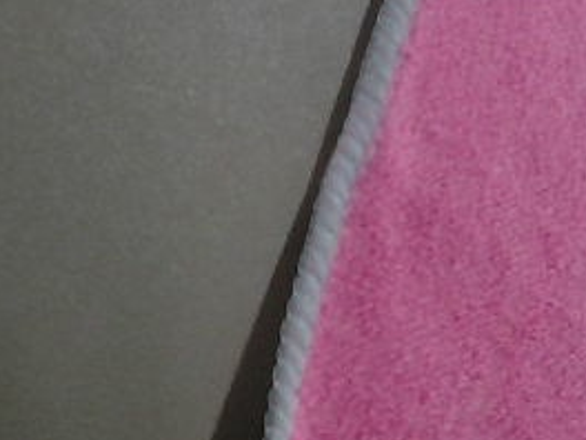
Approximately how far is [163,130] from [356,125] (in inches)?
1.70

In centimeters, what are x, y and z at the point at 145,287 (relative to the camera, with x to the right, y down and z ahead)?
(-2.4, 1.1, 16.4)

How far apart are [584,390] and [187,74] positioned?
120 millimetres

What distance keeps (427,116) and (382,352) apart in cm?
4.9

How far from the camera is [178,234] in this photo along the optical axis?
6.66 inches

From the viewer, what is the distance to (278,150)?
18.5 centimetres

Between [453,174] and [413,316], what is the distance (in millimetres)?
32

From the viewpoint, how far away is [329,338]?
18.5 cm

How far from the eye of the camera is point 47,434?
150mm

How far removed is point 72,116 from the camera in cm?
15.9

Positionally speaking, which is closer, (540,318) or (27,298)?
(27,298)

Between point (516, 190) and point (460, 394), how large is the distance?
4.7 centimetres

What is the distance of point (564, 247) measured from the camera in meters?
0.234

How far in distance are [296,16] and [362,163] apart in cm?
2.9

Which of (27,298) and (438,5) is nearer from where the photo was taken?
(27,298)

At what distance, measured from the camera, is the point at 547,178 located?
232mm

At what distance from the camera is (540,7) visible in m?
0.237

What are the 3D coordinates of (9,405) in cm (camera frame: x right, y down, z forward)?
(-4.1, 2.7, 14.6)

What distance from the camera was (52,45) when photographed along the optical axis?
158mm

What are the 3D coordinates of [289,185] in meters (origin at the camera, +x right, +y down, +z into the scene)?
(-0.001, -0.006, 0.186)
